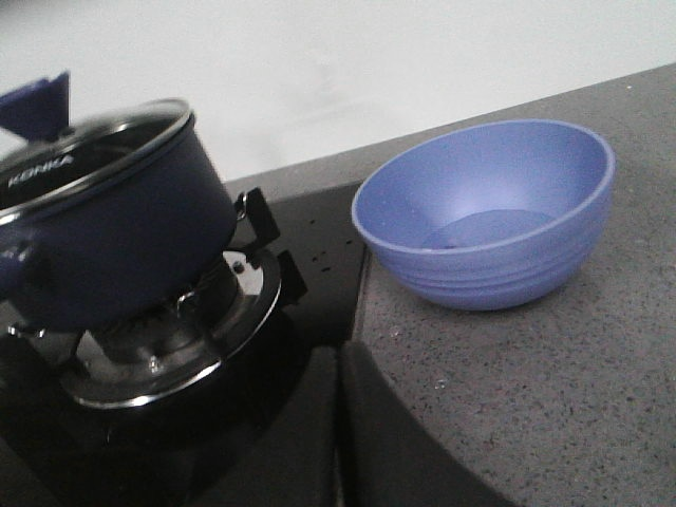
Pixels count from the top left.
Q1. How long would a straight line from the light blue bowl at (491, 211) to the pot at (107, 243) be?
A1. 25.5 cm or so.

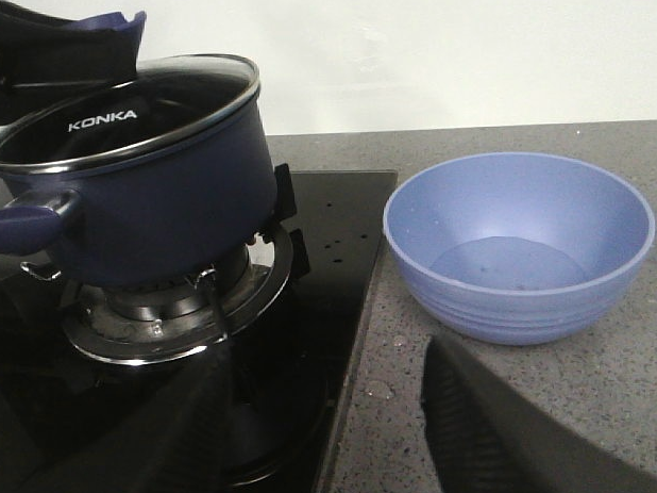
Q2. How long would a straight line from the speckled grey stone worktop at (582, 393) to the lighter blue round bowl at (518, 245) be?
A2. 12.0 cm or so.

